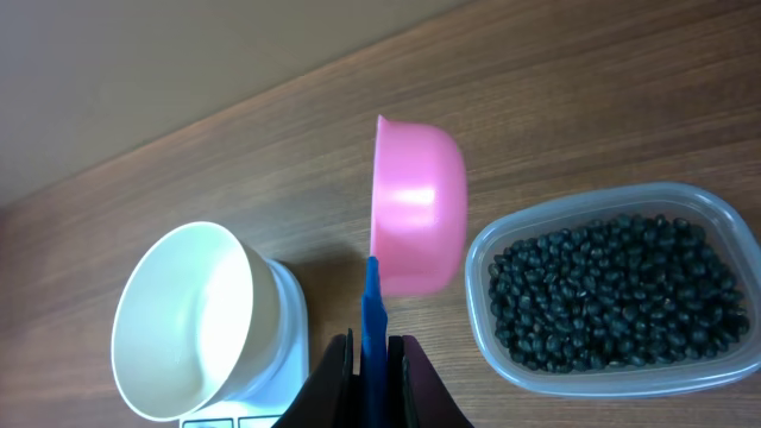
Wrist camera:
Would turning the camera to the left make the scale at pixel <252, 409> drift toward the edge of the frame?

no

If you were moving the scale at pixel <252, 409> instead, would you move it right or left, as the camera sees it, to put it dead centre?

right

